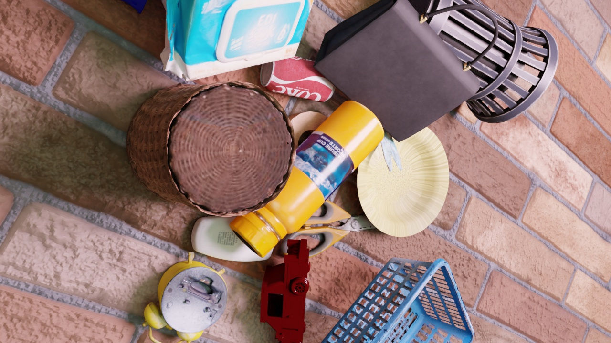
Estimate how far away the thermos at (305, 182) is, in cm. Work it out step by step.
Opposite edges: (370, 111), (245, 244)
True size across the line of sight ≈ 24.0 cm
Size in the image = √((370 − 245)² + (244 − 111)²) = 183 px
Focal length ≈ 440 px
Depth = focal length × true size / size in the image = 440 × 24.0 / 183 = 57.7 cm
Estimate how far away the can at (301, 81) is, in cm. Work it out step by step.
Opposite edges: (260, 72), (334, 88)
True size across the line of sight ≈ 10.4 cm
Size in the image = √((334 − 260)² + (88 − 72)²) = 76 px
Depth = focal length × true size / size in the image = 440 × 10.4 / 76 = 60.2 cm
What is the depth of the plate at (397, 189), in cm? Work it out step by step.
Opposite edges: (415, 133), (415, 234)
True size across the line of sight ≈ 16.4 cm
Size in the image = 234 − 133 = 101 px
Depth = focal length × true size / size in the image = 440 × 16.4 / 101 = 71.4 cm
